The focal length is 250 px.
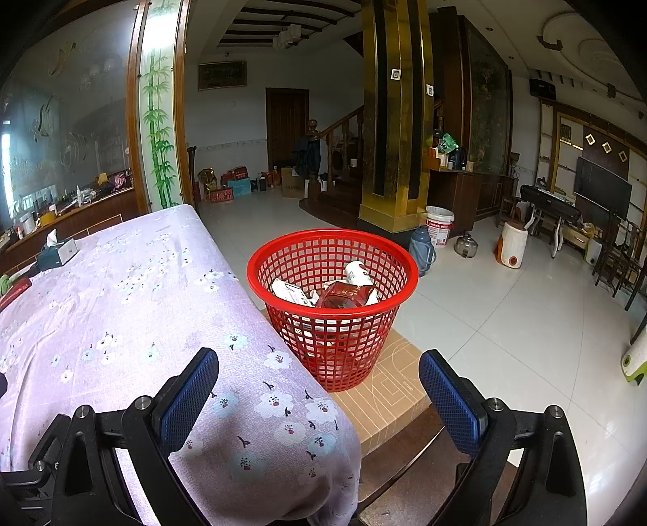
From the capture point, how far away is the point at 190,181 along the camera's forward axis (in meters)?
1.09

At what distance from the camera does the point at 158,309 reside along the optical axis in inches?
10.47

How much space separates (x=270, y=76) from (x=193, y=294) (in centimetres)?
515.9

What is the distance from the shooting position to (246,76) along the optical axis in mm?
3343

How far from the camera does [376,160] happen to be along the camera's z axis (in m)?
1.85

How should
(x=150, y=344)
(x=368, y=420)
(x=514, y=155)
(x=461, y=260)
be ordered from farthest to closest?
1. (x=514, y=155)
2. (x=461, y=260)
3. (x=368, y=420)
4. (x=150, y=344)

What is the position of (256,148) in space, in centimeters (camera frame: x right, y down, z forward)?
(-119.7, -251.3, 421.9)

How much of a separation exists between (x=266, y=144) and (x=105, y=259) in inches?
183.69

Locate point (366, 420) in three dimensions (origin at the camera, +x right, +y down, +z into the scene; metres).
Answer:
(0.066, 0.194, 0.300)

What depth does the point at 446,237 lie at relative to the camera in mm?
2150

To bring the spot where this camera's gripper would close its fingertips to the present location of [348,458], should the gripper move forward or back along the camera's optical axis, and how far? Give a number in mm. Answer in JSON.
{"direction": "forward", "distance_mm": 21}

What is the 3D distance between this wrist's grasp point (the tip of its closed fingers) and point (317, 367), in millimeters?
185

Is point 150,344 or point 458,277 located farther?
point 458,277

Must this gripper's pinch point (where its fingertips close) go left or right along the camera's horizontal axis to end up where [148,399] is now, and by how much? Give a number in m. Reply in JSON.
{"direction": "left", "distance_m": 0.059}

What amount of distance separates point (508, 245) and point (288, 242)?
2.40 meters

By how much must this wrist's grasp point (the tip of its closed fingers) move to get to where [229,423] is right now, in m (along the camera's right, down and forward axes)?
(-0.063, 0.064, 0.015)

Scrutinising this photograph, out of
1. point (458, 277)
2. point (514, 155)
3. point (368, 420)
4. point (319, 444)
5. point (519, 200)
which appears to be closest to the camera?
point (319, 444)

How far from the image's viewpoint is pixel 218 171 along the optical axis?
4.04 meters

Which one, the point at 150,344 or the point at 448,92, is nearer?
the point at 150,344

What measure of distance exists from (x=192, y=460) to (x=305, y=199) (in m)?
3.48

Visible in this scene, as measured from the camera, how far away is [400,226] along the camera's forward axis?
2.00m

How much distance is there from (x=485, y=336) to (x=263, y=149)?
15.359ft

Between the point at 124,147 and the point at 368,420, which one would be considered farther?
the point at 124,147

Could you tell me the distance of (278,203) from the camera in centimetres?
352.2

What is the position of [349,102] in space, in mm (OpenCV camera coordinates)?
(660, -3846, 4383)

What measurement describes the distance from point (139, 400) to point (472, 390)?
11.6 cm

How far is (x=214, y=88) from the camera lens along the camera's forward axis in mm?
3204
